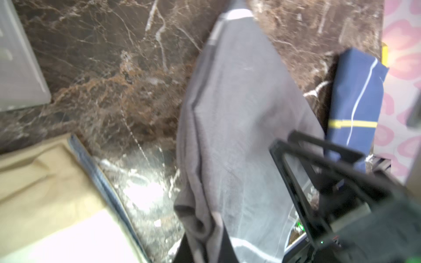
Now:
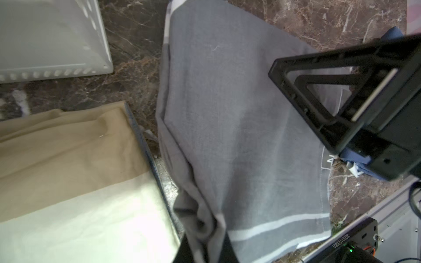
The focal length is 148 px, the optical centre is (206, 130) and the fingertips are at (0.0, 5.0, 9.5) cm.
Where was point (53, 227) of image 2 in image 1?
out of view
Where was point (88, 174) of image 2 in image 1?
[29, 224]
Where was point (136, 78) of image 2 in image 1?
[82, 104]
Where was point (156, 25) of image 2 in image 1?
[101, 40]
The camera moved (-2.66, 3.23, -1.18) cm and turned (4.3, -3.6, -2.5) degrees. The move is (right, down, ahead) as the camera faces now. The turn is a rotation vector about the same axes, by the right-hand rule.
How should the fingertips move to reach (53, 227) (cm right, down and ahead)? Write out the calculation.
In image 1: out of view, so can't triangulate
Depth ≈ 11.4 cm
Right of the camera ≈ -11.9 cm
Down from the camera ≈ 7.1 cm
From the fingertips = (right, down, depth) - fingertips = (-11.9, 7.1, 11.4) - (0.0, 5.0, 9.5) = (-11.9, 2.1, 1.9) cm
Would the fingertips close on that exact spot? no
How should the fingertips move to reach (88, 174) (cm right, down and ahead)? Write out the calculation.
In image 1: (29, 224)
Lens distortion: small
With the camera's turn undone = (29, 224) rotated by (-4.3, 3.6, 2.5) degrees = (39, 225)
Disparity in y = 225 - 174 = 51 px
Pixels from centre = 225 - 130 = 95 px
Depth = (focal length * move down - pixels from centre * move ahead) / disparity = (148 * 3.23 - 95 * (-1.18)) / 51 = (478.04 - (-112.1)) / 51 = 590.14 / 51 = 11.6 cm
Right of the camera ≈ -9.3 cm
Down from the camera ≈ 3.2 cm
From the fingertips = (right, down, depth) - fingertips = (-9.3, 3.2, 11.6) - (0.0, 5.0, 9.5) = (-9.3, -1.8, 2.1) cm
Would the fingertips close on that exact spot? no
